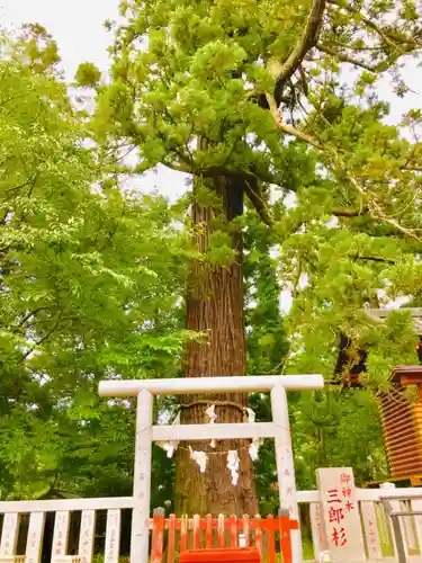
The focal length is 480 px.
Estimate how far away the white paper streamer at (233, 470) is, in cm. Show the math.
Edges: (234, 449), (234, 486)
True size ~ 32.6 cm
Apparent size = 486 - 449 = 37 px
Distance = focal length * true size / apparent size = 480 * 32.6 / 37 = 422.9 cm
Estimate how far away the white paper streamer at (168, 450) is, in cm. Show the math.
Edges: (155, 443), (179, 442)
True size ~ 20.2 cm
Apparent size = sqrt((179 - 155)**2 + (443 - 442)**2) = 24 px
Distance = focal length * true size / apparent size = 480 * 20.2 / 24 = 404.0 cm
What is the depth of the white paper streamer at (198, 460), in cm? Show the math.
Edges: (188, 446), (205, 471)
True size ~ 26.3 cm
Apparent size = sqrt((205 - 188)**2 + (471 - 446)**2) = 30 px
Distance = focal length * true size / apparent size = 480 * 26.3 / 30 = 420.8 cm
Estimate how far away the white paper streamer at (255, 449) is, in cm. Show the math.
Edges: (258, 438), (252, 461)
True size ~ 21.3 cm
Apparent size = sqrt((258 - 252)**2 + (461 - 438)**2) = 24 px
Distance = focal length * true size / apparent size = 480 * 21.3 / 24 = 426.0 cm
